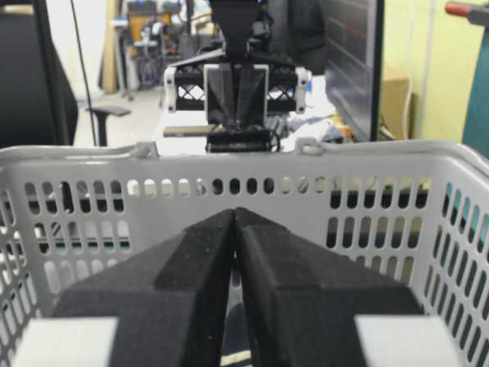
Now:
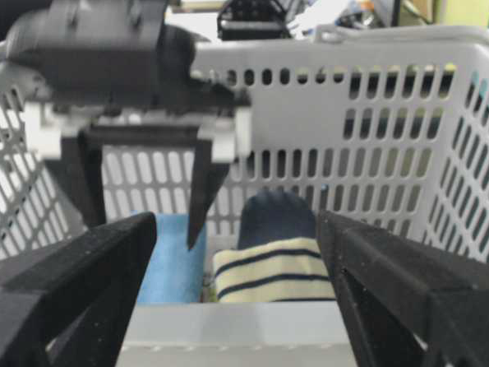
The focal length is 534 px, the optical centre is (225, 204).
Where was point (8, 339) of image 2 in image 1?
on the gripper
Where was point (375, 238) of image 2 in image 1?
on the gripper
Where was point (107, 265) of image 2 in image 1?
on the gripper
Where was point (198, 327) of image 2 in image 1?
out of view
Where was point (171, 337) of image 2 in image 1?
out of view
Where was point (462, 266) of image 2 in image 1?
on the gripper
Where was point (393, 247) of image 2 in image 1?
on the gripper
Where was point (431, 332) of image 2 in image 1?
on the gripper
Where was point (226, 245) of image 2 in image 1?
hidden
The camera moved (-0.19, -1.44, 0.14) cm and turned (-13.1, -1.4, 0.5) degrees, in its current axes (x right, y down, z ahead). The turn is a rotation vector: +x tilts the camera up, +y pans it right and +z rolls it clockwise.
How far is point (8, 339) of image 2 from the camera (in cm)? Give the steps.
Same point in image 1: it moves with the camera, so can't triangulate
Estimated depth ~ 8.2 cm
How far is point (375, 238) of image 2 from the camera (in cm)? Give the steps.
Same point in image 1: it moves with the camera, so can't triangulate
Estimated depth ~ 12.2 cm
